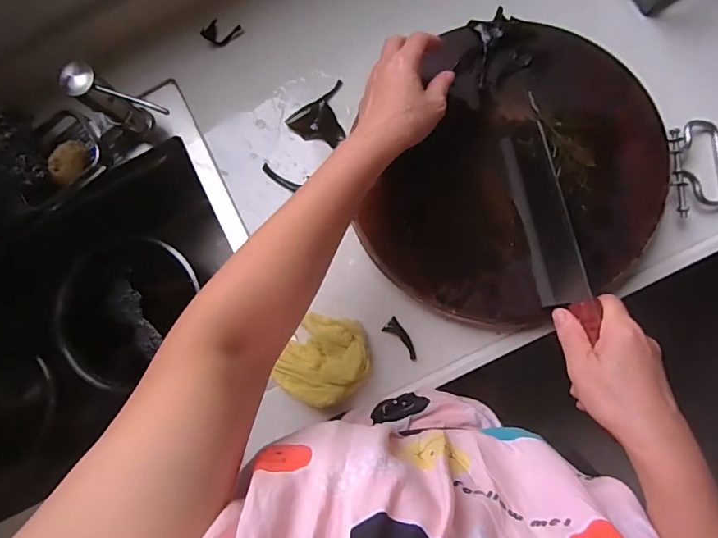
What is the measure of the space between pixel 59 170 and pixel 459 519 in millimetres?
515

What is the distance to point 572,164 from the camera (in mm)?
456

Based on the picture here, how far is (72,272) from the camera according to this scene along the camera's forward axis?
2.010 ft

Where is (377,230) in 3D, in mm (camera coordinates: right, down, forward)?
(18, -40, 475)

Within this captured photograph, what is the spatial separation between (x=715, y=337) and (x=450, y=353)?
627 mm

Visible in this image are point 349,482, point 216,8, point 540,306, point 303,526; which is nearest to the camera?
point 303,526

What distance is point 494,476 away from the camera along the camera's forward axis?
0.326 metres

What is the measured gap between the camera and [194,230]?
0.628 meters

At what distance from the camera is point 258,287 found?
0.316 m

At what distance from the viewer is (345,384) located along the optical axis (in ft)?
1.575

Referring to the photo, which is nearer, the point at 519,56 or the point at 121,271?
the point at 519,56

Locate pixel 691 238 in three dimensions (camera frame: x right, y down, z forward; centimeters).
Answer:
(34.2, -3.2, 50.1)

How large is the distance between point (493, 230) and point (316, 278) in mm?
201

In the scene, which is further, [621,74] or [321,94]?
[321,94]

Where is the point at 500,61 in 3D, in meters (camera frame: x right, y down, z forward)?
(0.143, -0.210, 0.477)

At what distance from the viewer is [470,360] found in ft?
1.625

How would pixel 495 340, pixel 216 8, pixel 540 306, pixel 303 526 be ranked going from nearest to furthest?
pixel 303 526
pixel 540 306
pixel 495 340
pixel 216 8

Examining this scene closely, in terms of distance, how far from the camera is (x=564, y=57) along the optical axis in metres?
0.473

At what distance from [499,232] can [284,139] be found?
26.1 cm

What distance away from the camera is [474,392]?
1.126 m

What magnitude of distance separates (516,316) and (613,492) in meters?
0.160

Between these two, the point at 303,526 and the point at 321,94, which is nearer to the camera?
the point at 303,526

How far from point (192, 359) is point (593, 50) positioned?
47.8cm
